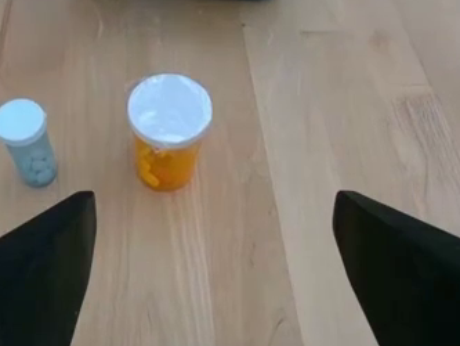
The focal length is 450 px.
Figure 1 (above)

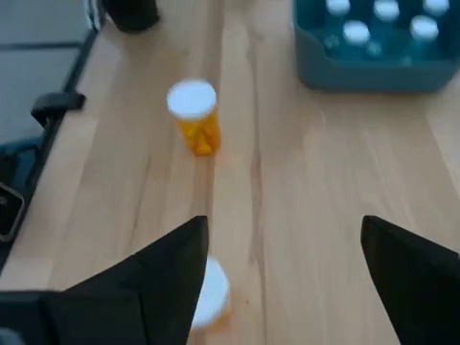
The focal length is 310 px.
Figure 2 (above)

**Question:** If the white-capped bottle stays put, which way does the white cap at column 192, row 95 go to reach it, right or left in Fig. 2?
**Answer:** right

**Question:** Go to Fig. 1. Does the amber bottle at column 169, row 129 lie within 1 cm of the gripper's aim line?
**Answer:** nope

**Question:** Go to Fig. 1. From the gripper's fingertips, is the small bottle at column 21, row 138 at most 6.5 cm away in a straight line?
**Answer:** nope

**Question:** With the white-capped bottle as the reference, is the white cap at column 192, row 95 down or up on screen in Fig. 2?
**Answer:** down

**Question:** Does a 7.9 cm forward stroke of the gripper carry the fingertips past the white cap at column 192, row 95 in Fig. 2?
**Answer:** nope

